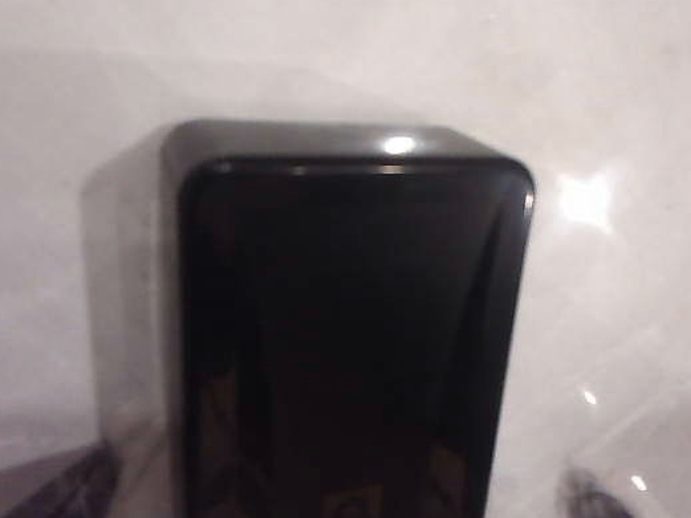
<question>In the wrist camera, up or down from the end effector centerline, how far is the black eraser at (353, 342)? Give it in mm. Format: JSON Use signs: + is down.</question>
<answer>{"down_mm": -23}</answer>
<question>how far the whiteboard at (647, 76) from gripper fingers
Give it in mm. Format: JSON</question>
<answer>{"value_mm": 95}</answer>
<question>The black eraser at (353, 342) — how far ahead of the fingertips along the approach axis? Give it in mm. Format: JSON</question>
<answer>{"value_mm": 5}</answer>
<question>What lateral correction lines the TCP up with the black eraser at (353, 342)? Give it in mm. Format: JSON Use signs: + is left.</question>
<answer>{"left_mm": -3}</answer>
